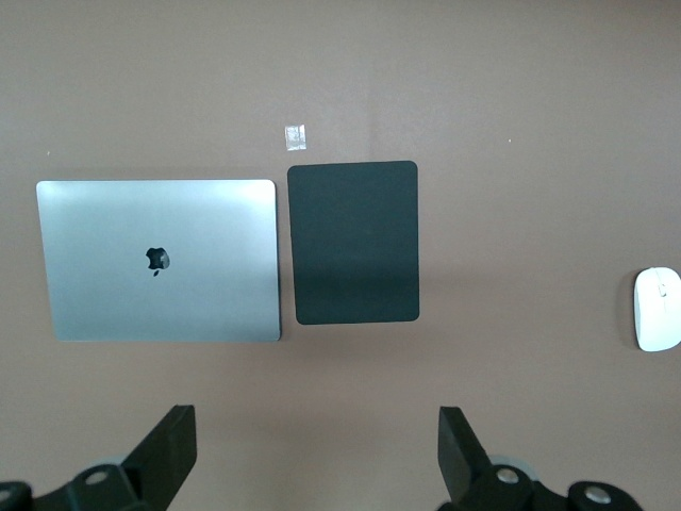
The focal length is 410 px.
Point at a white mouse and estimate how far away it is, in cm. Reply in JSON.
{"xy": [658, 284], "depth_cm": 51.7}
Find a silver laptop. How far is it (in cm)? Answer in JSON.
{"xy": [152, 260], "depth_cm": 52.6}
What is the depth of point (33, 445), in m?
0.582
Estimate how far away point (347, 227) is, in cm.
52.5
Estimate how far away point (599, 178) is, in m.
0.511
